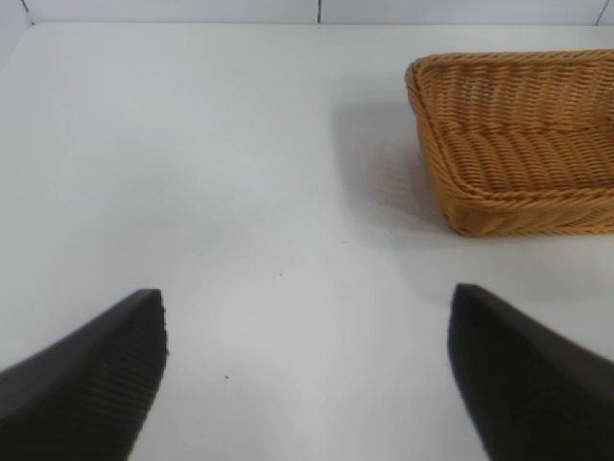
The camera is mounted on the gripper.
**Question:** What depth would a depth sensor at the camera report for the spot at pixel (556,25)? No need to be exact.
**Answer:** approx. 69 cm

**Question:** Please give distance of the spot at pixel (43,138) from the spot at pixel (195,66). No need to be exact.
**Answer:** approx. 19 cm

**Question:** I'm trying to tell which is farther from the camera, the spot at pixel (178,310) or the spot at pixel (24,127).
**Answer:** the spot at pixel (24,127)

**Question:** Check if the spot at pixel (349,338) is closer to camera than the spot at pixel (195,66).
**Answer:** yep

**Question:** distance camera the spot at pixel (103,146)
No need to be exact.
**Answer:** approx. 51 cm

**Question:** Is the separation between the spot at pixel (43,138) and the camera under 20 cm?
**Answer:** nope

